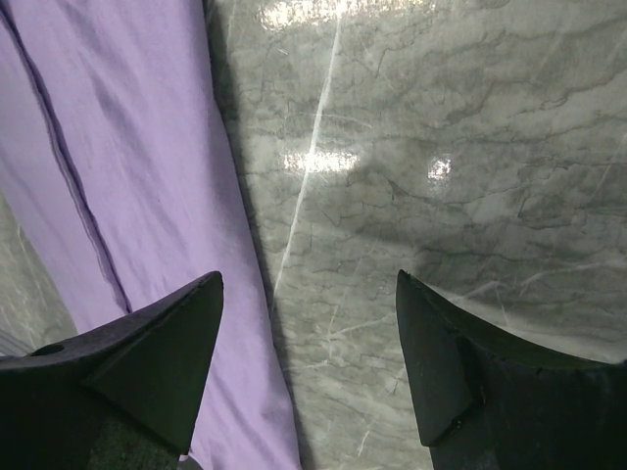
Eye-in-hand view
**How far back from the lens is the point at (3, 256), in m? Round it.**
0.42 metres

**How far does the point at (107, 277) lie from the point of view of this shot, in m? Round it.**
0.28 metres

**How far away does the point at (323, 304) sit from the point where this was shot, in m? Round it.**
0.19 metres

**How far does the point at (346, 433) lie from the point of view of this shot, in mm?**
232 millimetres

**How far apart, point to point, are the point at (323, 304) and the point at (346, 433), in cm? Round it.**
10 centimetres

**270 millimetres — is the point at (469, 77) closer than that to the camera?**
yes

